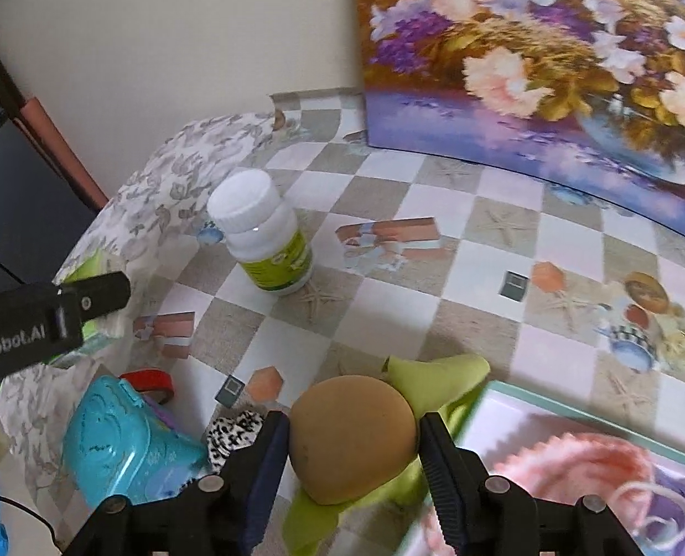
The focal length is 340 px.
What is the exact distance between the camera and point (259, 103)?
553mm

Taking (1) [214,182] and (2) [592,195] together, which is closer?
(2) [592,195]

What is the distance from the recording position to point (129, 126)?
767mm

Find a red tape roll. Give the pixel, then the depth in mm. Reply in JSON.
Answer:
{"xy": [150, 380], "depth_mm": 233}

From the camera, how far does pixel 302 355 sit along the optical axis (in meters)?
0.257

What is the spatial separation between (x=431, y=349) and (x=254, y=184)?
172 mm

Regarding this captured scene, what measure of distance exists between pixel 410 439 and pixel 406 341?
0.145m

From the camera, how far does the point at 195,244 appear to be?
0.372 metres

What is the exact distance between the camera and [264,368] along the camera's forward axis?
25.8 cm

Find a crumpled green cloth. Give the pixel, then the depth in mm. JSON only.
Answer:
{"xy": [432, 377], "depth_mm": 186}

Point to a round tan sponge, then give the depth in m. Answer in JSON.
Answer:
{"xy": [352, 433], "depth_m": 0.101}

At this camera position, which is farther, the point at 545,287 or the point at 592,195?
the point at 592,195

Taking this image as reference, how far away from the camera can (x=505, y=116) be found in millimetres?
288

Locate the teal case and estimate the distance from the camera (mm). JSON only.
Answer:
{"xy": [114, 438], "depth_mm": 155}

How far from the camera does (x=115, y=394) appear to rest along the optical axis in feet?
0.579

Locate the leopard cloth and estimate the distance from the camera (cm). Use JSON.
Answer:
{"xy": [231, 435], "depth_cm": 20.9}

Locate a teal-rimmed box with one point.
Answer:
(621, 427)

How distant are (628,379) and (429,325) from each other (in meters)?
0.167

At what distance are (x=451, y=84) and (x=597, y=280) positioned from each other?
23.4 cm

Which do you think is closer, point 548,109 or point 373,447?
point 373,447

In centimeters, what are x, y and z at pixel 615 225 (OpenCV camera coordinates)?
(26.6, -6.4, 25.4)

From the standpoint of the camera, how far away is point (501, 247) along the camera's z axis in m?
0.270

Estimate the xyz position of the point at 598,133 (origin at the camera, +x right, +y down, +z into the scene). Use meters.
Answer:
(0.243, -0.153, 0.240)
